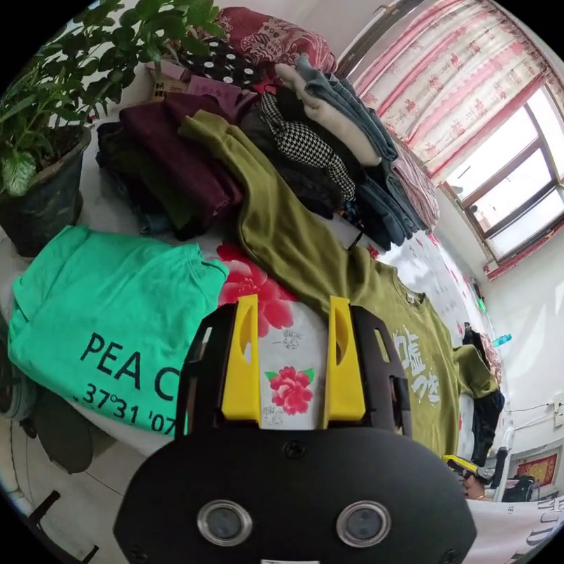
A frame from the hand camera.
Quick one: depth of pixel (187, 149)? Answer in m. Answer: ~0.266 metres
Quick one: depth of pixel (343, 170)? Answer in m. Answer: ~0.556 metres
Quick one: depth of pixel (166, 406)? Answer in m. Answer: ~0.188 metres
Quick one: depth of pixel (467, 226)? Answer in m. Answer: ~1.575 metres
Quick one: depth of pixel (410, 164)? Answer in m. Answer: ~0.634 metres
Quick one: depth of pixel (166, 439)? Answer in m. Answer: ~0.183 metres
